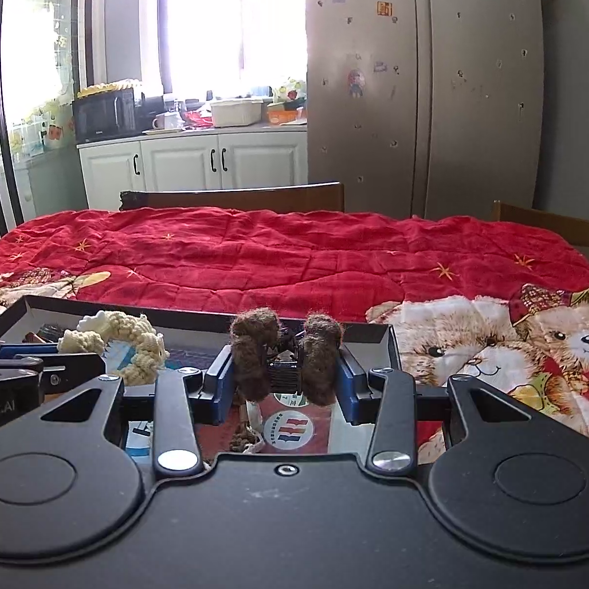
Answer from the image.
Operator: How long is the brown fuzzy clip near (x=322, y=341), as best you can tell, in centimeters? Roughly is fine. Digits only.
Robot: 3
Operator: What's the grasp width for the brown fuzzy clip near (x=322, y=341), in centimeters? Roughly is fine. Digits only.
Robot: 1
